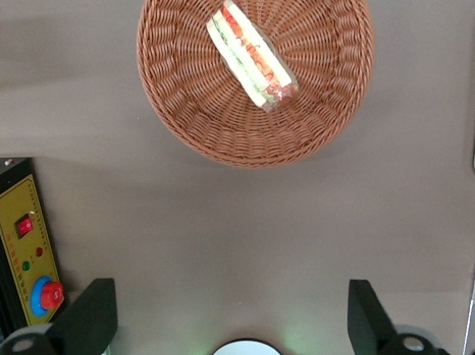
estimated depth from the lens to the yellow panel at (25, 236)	56.5 centimeters
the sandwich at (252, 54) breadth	5.2 centimeters
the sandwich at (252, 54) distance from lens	44.5 centimeters
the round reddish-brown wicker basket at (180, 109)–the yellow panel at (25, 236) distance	29.3 centimeters
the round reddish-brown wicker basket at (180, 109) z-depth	53.4 centimeters
